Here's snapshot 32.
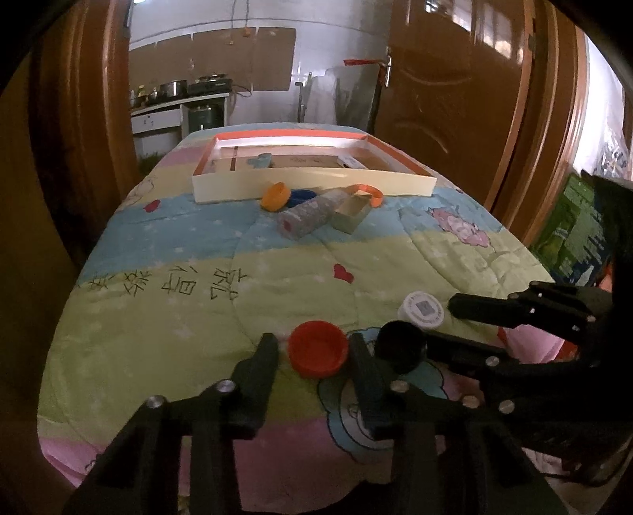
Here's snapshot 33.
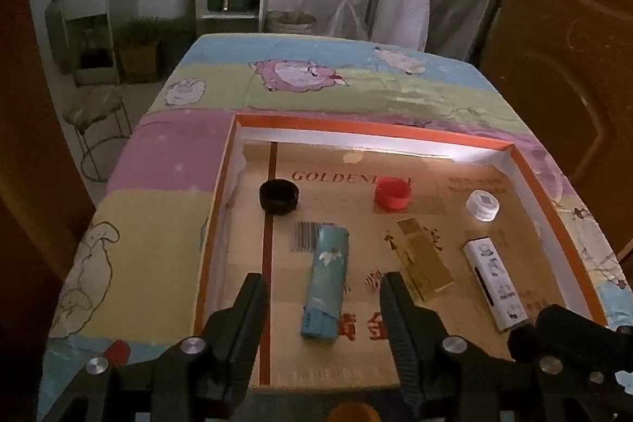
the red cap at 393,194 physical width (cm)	3.0
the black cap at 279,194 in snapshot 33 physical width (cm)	3.0
